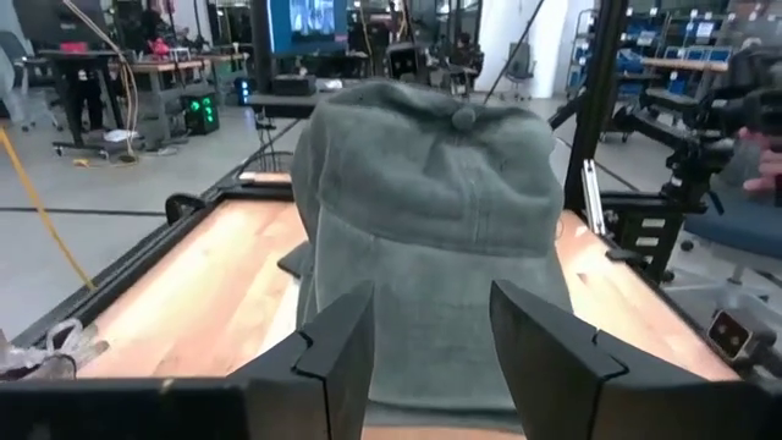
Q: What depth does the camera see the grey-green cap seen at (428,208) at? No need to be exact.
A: 21 cm.
